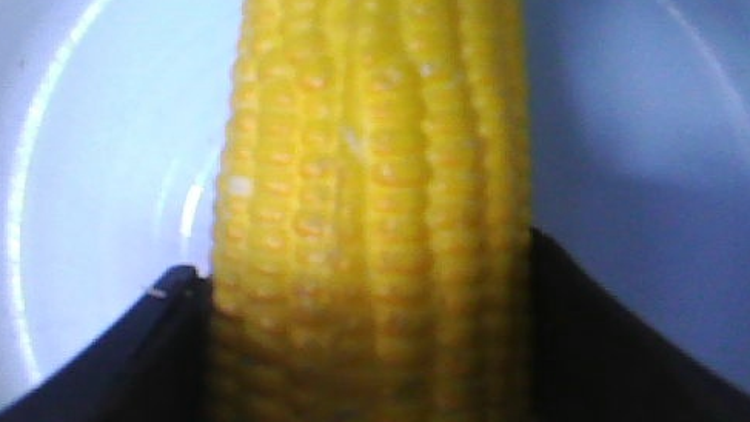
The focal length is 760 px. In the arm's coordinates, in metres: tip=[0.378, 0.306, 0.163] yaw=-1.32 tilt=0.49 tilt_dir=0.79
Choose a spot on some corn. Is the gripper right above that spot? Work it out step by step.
Corn: at (370, 327)
Where the gripper would land: (373, 316)
Offset right in the image ≈ 0.005 m
Offset up in the image ≈ 0.003 m
Image right, in the arm's axes = (cos(yaw), sin(yaw)) = (cos(-1.32), sin(-1.32)) = (0.248, -0.969)
Image up, in the arm's axes = (-sin(yaw), cos(yaw)) = (0.969, 0.248)
Move = offset right * image right + offset up * image up = 0.005 * (0.248, -0.969) + 0.003 * (0.969, 0.248) = (0.004, -0.004) m
Target = tip + move = (0.378, 0.306) + (0.004, -0.004) = (0.382, 0.302) m
Length of the move = sqrt(0.004^2 + (-0.004)^2) = 0.006 m
Lined up (within 0.02 m)? 0.006 < 0.02, so yes
